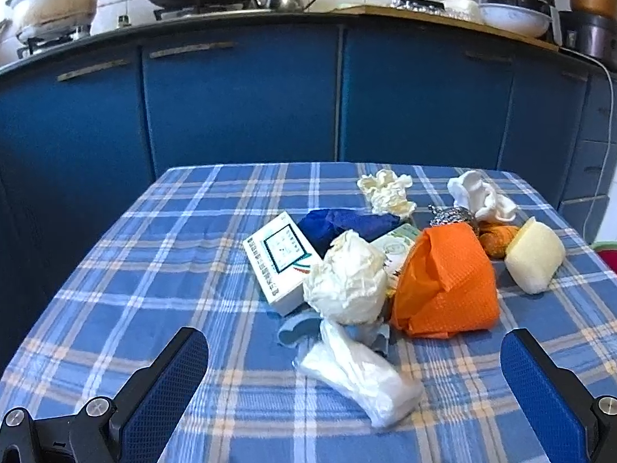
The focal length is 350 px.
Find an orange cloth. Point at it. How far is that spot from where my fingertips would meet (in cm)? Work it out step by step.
Where the fingertips would meet: at (356, 320), depth ≈ 13.1 cm
Orange cloth: at (448, 284), depth ≈ 22.0 cm
Ahead = object depth − fingertip depth = 22.0 − 13.1 = 8.9 cm
Right of the fingertips ≈ 6.0 cm
Down from the fingertips ≈ 0.1 cm
Total distance = √(ahead² + right² + down²) = √(8.9² + 6.0² + 0.1²) = 10.7 cm
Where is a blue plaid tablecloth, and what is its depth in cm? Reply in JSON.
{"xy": [264, 460], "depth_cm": 15.2}
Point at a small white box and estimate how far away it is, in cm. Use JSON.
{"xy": [281, 259], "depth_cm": 26.9}
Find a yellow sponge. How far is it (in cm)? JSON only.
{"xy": [534, 257], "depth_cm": 27.6}
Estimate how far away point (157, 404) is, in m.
0.07
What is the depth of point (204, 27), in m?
0.50
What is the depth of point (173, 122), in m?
0.57
